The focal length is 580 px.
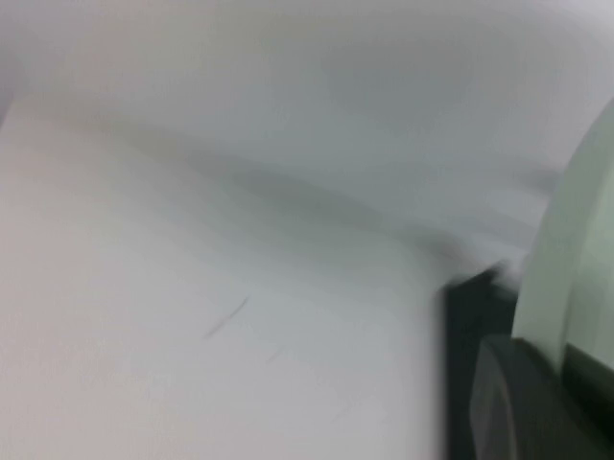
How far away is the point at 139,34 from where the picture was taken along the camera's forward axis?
0.958 ft

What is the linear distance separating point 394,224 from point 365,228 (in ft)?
0.09

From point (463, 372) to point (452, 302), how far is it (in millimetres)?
53

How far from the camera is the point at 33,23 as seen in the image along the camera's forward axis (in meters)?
0.29

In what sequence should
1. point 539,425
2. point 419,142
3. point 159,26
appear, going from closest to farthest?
1. point 539,425
2. point 159,26
3. point 419,142

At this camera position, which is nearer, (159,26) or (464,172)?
(159,26)

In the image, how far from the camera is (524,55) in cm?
28.7

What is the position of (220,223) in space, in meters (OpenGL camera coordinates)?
(-0.052, 0.012, -0.359)

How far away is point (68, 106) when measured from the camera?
13.33 inches

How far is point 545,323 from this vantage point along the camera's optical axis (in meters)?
0.10

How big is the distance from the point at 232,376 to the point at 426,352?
0.467 feet

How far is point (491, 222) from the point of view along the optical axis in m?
0.42

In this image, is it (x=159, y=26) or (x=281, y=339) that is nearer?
(x=159, y=26)

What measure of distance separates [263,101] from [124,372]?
164 mm

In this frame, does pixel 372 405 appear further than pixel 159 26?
Yes

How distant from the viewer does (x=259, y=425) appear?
1.060 feet

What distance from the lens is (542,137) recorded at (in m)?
0.34

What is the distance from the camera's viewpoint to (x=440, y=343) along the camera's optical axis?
1.334ft

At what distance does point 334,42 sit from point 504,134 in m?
0.12

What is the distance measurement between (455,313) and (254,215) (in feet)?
0.52

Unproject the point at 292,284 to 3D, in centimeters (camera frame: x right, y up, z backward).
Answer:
(-0.7, -2.6, -36.8)

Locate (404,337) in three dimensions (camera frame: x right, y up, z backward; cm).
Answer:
(6.8, -6.4, -39.3)

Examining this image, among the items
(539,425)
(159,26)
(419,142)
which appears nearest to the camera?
(539,425)
